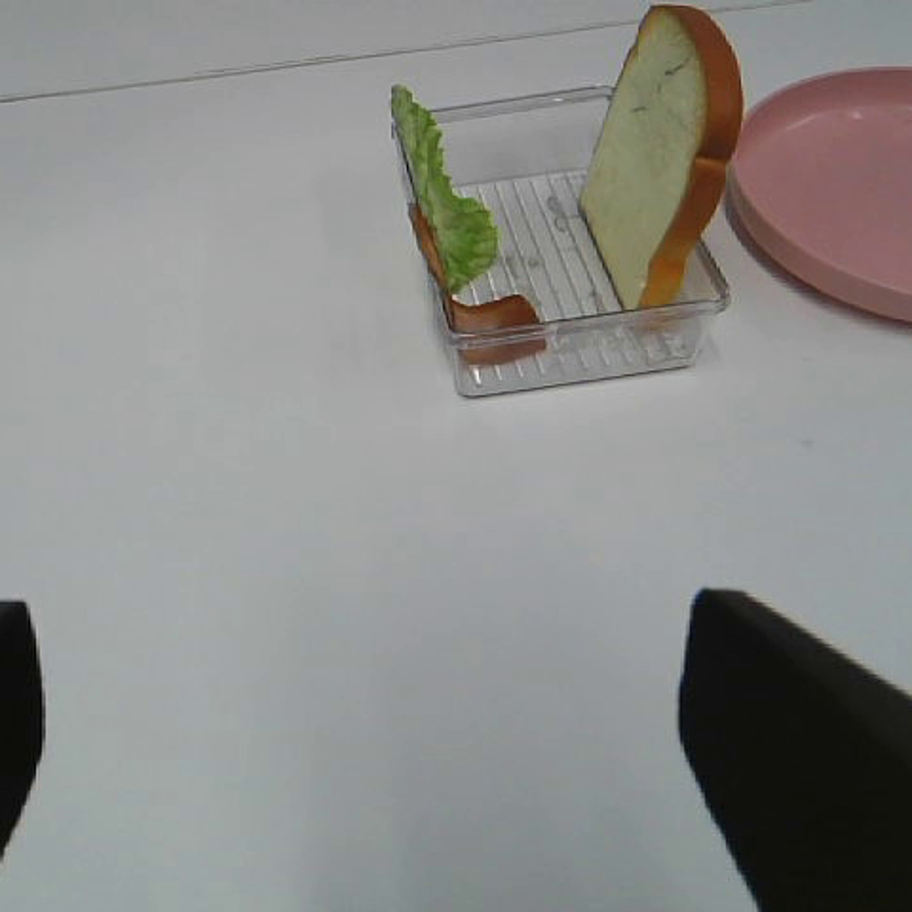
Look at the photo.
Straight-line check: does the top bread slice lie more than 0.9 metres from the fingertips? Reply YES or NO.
NO
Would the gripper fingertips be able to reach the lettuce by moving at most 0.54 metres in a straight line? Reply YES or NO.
YES
